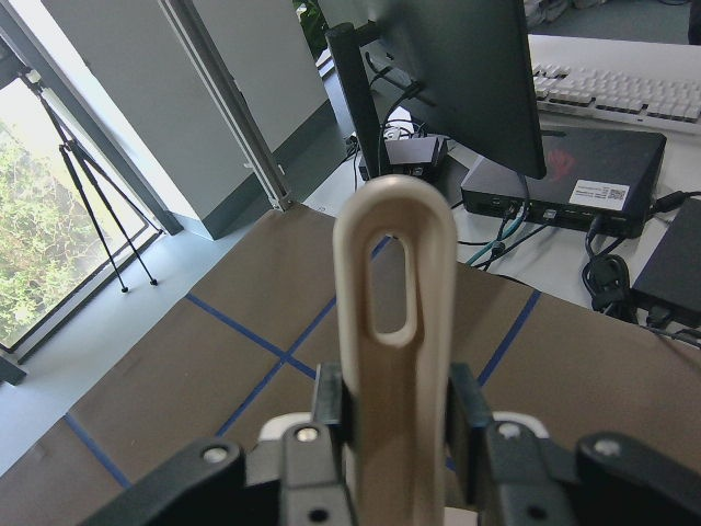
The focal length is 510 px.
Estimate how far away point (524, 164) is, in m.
0.64
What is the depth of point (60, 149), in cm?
182.1
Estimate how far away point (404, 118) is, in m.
1.03
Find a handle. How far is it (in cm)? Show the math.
Pixel: (395, 372)
Opposite edges: (341, 350), (449, 350)
Apparent size = 449 − 341 = 108 px
Physical size ≈ 2.9 cm
Depth = focal length × physical size / apparent size = 510 × 2.9 / 108 = 13.7 cm
